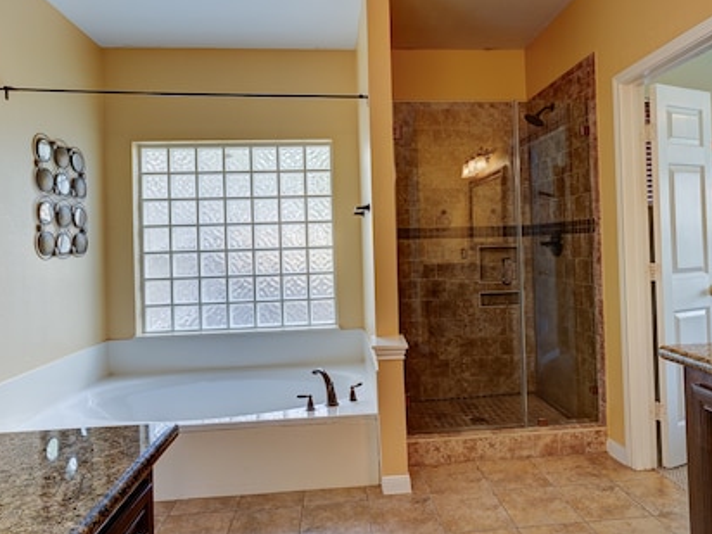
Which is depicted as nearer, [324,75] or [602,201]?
[602,201]

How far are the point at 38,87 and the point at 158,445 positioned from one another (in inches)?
108

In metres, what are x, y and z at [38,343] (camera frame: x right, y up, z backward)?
(-1.76, -0.42, -2.97)

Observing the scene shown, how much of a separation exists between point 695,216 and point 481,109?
65.6 inches

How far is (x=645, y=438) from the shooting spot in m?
2.65

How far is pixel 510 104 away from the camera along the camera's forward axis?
369 centimetres

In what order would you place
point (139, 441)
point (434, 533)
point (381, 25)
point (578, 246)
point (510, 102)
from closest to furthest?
point (139, 441)
point (434, 533)
point (381, 25)
point (578, 246)
point (510, 102)

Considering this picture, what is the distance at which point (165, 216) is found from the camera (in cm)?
383

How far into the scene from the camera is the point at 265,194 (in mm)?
3849

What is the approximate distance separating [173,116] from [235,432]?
2.34 metres

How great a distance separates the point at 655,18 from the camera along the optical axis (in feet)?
7.28

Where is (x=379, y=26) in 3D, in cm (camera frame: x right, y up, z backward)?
(13, 127, -261)

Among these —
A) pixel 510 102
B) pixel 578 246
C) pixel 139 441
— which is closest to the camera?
pixel 139 441

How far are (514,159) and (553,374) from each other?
1.54 metres

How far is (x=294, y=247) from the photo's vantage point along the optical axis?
3869mm

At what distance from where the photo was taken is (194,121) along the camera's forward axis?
12.3ft

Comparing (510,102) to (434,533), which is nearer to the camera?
(434,533)

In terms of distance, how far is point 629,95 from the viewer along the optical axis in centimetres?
253

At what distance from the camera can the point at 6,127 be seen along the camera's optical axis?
105 inches

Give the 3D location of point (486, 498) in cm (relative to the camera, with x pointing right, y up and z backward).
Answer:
(63, -111, -247)

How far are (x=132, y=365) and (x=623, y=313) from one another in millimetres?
3200

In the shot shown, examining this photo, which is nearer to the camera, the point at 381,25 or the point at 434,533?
the point at 434,533

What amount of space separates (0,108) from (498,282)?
3.20 metres
